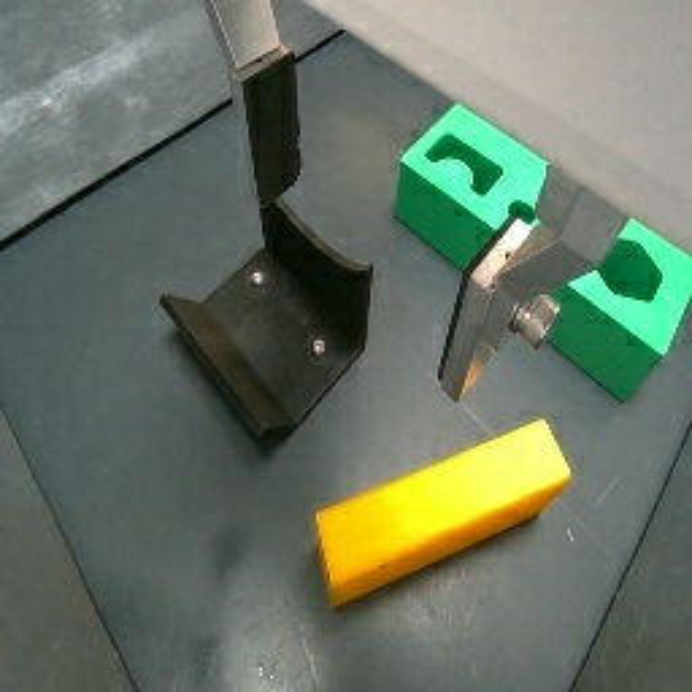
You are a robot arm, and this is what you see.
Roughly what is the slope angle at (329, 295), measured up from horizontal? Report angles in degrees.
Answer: 89 degrees
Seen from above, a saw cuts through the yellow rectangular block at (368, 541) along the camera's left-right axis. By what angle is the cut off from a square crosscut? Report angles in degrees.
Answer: 70 degrees
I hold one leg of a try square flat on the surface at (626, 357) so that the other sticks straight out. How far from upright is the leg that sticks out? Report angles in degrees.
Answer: 88 degrees
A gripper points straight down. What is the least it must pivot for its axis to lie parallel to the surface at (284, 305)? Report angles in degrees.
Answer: 90 degrees
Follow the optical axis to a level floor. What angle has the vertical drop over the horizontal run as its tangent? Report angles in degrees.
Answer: 55 degrees
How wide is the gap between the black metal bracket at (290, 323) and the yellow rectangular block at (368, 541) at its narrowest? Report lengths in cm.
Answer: 5.8 centimetres
